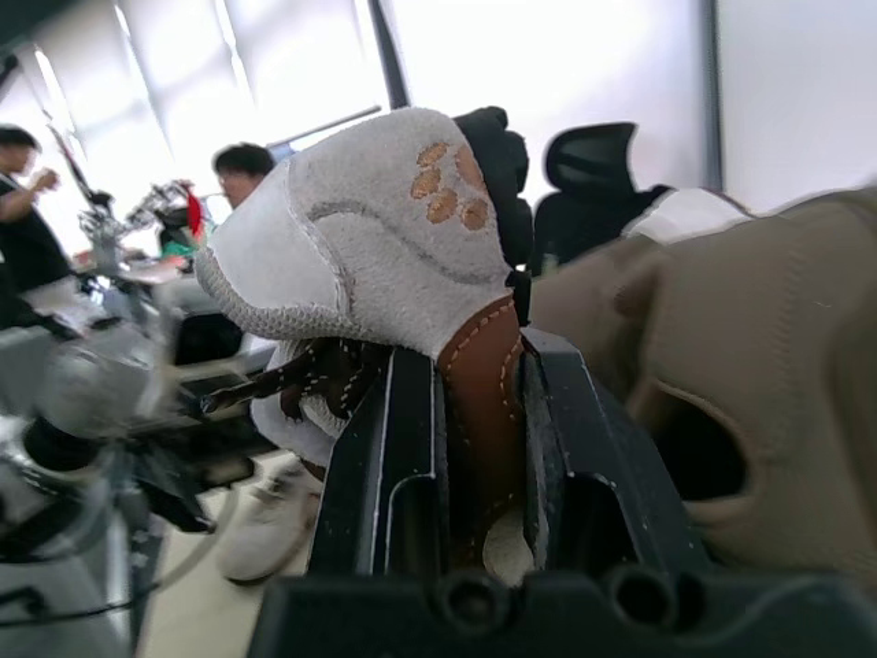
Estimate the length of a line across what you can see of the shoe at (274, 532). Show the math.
True size ≈ 6.3 cm
Endpoints: (251, 508), (295, 555)
Apparent size = √((295 - 251)² + (555 - 508)²) = 64 px
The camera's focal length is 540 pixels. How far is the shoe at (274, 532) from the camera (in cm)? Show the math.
Distance from the camera = focal length · true size / apparent size = 540 · 6.3 / 64 = 53.2 cm
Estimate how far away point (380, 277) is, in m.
0.085
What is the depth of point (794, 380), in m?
0.109
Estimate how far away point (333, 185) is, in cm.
8.8
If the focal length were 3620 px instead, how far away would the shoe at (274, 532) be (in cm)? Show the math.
Distance from the camera = focal length · true size / apparent size = 3620 · 6.3 / 64 = 356.3 cm
